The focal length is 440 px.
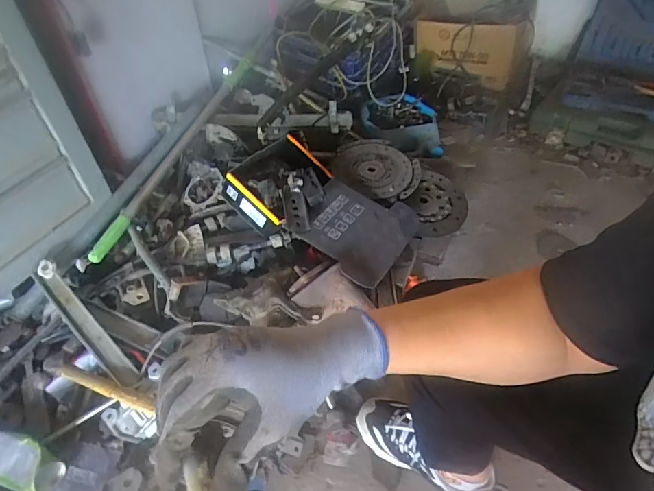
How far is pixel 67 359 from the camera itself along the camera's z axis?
0.850 metres

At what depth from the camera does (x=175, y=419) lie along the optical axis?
0.885ft

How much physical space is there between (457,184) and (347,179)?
13.80 inches

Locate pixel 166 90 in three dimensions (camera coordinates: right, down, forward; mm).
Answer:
(-483, -467, 1320)

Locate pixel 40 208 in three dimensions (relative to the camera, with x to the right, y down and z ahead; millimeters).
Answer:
(-608, -79, 933)

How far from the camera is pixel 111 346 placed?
864 mm

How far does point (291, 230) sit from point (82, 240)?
48.8cm

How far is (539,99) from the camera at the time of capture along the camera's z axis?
5.129ft

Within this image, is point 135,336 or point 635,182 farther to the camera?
point 635,182

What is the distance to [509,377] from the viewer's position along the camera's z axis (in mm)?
359

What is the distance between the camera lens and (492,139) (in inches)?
56.46

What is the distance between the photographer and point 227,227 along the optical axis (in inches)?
41.25

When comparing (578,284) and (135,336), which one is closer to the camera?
(578,284)

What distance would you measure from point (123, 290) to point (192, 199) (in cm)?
25.9

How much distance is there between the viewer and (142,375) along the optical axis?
0.821 metres

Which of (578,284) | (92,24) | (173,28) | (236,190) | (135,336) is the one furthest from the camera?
(173,28)

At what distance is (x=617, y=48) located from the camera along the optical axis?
1.644 m

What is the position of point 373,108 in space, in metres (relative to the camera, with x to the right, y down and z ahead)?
(0.146, -0.435, 1.390)

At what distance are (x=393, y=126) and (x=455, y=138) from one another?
23.1 cm

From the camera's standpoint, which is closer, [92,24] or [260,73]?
[92,24]

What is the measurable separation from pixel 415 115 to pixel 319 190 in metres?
0.597

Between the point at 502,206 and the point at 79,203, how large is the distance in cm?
108.3

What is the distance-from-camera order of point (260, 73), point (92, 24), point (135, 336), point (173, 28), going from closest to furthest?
point (135, 336), point (92, 24), point (173, 28), point (260, 73)
